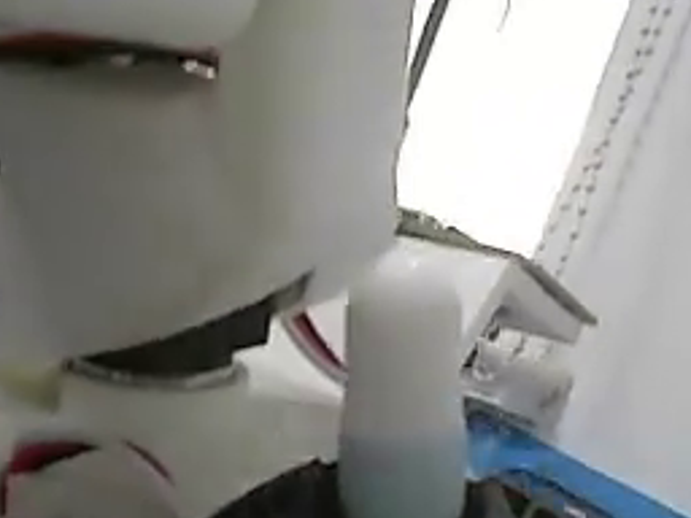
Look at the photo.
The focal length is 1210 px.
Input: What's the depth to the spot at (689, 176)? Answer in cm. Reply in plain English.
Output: In camera coordinates, the spot at (689, 176) has a depth of 59.5 centimetres.
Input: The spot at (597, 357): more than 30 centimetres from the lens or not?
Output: Yes.
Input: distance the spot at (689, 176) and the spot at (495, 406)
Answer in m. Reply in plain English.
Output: The 3D distance between the spot at (689, 176) and the spot at (495, 406) comes to 0.151 metres.
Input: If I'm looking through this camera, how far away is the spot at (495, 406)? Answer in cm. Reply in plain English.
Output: The z-distance from the camera to the spot at (495, 406) is 58.0 centimetres.
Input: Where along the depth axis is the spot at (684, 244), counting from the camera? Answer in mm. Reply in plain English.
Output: The z-distance from the camera to the spot at (684, 244) is 580 millimetres.
